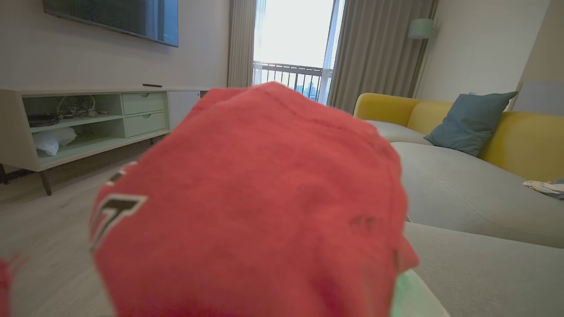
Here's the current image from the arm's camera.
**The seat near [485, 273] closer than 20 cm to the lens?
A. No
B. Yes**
A.

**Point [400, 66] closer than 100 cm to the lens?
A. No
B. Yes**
A.

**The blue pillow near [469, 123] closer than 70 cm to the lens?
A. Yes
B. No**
B.

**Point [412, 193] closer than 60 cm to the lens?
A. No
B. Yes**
A.

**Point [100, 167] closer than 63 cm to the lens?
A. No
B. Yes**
A.

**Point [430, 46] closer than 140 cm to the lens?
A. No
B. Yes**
A.

